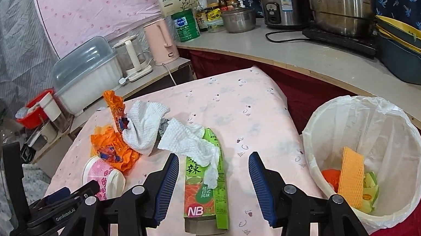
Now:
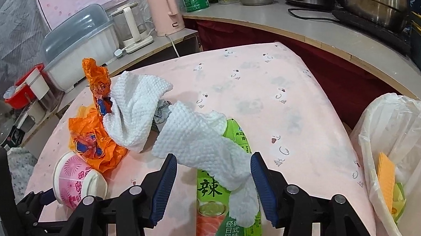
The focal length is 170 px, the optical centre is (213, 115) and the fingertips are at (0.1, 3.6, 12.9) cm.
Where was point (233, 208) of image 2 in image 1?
[206, 178]
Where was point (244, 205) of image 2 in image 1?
[211, 174]
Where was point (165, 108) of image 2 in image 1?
[165, 123]
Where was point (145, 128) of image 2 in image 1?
[153, 136]
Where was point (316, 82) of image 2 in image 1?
[277, 97]
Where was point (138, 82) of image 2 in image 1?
[147, 107]
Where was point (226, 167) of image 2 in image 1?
[200, 153]
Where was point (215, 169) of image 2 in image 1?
[194, 155]
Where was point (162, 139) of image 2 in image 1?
[164, 139]
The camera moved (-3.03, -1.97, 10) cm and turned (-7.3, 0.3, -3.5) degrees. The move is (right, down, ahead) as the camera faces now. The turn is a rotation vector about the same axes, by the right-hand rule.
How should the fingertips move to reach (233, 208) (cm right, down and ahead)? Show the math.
Match in image 1: (206, 178)
Lens distortion: too large to triangulate
Depth ≈ 11.9 cm
Right of the camera ≈ 1.6 cm
Down from the camera ≈ 7.4 cm
From the fingertips = (right, down, depth) - fingertips = (1.6, 7.4, 11.9) - (0.1, 3.6, 12.9) = (1.5, 3.8, -1.0) cm
Would closing now pinch that exact spot? no
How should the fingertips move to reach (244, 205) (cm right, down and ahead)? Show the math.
Match in image 1: (211, 174)
Lens distortion: too large to triangulate
Depth ≈ 11.4 cm
Right of the camera ≈ 2.3 cm
Down from the camera ≈ 6.8 cm
From the fingertips = (right, down, depth) - fingertips = (2.3, 6.8, 11.4) - (0.1, 3.6, 12.9) = (2.2, 3.2, -1.5) cm
Would closing now pinch that exact spot? no
